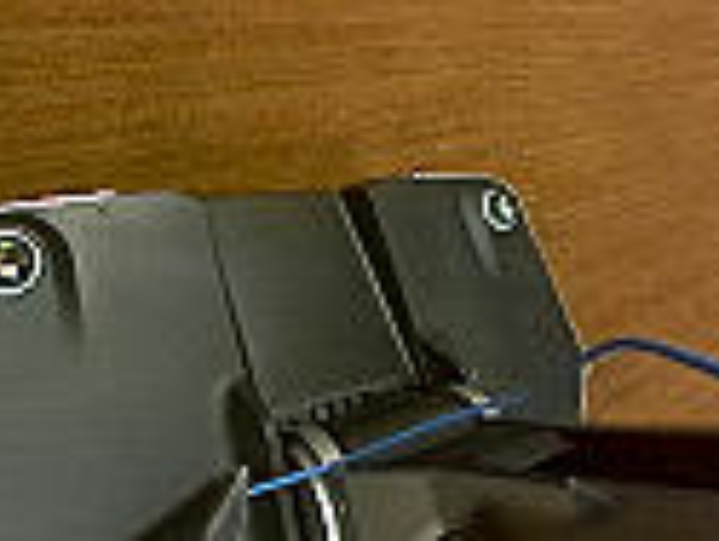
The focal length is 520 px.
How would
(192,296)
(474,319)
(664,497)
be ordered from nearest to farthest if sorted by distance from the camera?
(664,497), (192,296), (474,319)

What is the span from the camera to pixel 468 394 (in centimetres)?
45.3

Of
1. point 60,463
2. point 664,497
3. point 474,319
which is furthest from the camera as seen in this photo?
point 474,319

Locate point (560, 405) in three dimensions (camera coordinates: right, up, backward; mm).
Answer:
(228, -155, -613)

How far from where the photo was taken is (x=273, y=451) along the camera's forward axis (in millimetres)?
400

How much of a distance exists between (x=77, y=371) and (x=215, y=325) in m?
0.116

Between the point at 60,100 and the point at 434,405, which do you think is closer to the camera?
the point at 434,405

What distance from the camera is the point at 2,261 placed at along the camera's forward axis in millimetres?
388

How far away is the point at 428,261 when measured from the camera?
591 millimetres

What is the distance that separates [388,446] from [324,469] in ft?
0.168

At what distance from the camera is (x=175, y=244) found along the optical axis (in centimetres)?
46.8

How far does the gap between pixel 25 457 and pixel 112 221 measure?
20.2 centimetres

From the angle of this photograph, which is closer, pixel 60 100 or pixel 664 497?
pixel 664 497

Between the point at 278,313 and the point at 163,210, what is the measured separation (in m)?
0.150

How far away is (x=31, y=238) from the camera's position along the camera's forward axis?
405mm

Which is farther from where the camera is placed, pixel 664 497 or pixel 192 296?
pixel 192 296

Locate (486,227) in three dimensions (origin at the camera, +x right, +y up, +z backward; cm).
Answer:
(15.3, 5.3, -65.0)

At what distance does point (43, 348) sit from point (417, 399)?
0.305 metres

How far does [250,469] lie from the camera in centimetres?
41.4

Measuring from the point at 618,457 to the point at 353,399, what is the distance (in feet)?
0.850

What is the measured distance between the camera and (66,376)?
1.295ft

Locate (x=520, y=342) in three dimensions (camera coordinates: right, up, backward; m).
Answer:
(0.184, -0.083, -0.617)

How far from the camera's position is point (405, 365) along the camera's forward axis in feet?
1.819
